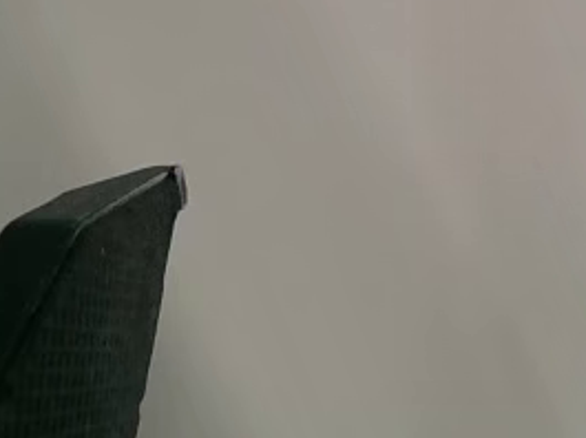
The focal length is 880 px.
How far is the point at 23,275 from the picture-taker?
7.2 cm

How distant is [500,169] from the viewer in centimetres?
17.8

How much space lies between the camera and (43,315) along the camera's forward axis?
7.0 centimetres

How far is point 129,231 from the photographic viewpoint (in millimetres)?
89

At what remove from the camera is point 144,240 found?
9.4 cm

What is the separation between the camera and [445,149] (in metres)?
0.18

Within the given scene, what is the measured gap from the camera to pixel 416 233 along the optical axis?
0.579ft

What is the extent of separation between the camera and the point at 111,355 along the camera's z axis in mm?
84
